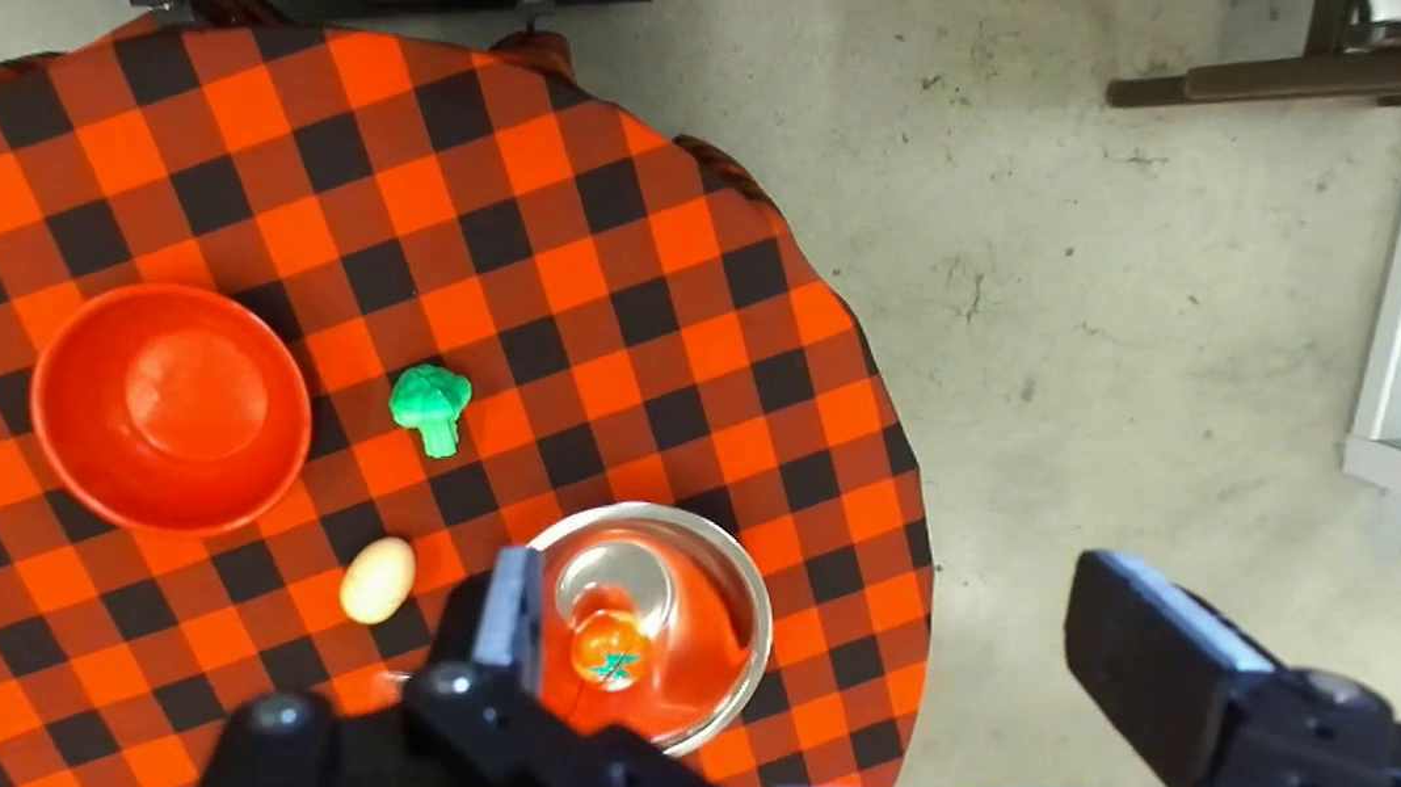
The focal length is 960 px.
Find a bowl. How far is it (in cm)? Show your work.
Location: (175, 407)
Opposite edges: (157, 530), (184, 285)
Size in pixels = √((184 − 157)² + (530 − 285)²) = 246 px
Real size ≈ 15.9 cm
Distance from the camera = focal length × real size ÷ size in pixels = 960 × 15.9 ÷ 246 = 62.0 cm
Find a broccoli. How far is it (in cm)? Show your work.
Location: (429, 403)
Opposite edges: (419, 437), (439, 365)
Size in pixels = √((439 − 419)² + (437 − 365)²) = 75 px
Real size ≈ 4.9 cm
Distance from the camera = focal length × real size ÷ size in pixels = 960 × 4.9 ÷ 75 = 62.7 cm
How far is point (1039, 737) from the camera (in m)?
1.697
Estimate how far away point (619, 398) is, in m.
0.668
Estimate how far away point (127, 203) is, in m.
0.597
